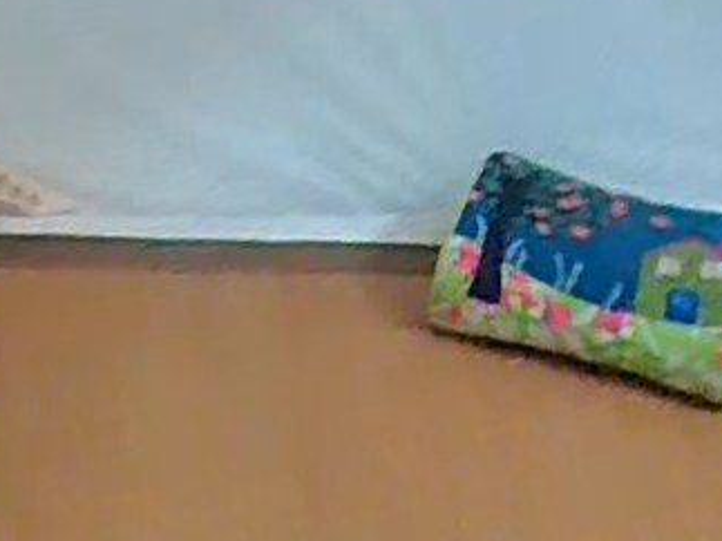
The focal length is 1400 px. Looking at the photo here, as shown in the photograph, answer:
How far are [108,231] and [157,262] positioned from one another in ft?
0.293

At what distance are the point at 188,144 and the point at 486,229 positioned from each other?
365 millimetres

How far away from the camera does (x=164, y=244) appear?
65.46 inches

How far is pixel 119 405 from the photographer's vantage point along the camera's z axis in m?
1.576

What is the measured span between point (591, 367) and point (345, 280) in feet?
0.989

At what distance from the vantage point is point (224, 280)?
1.619 metres

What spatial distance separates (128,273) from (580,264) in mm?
535

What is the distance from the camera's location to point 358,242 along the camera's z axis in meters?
1.550

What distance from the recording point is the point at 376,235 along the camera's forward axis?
154.7cm

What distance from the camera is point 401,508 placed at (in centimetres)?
147.6

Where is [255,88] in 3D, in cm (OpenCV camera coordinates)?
(-12.0, -20.7, 159.1)

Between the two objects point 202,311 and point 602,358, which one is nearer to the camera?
point 602,358

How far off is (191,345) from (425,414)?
0.977 ft

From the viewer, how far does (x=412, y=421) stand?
4.852 feet

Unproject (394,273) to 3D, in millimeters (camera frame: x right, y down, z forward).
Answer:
(37, 4, 1538)

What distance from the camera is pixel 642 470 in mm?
1447

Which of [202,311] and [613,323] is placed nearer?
[613,323]

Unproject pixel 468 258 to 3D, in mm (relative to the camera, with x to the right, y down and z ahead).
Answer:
(113, -13, 1470)

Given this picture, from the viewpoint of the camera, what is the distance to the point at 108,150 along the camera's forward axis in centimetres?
160.9

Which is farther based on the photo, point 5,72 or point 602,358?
point 5,72

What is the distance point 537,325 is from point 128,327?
48.9cm
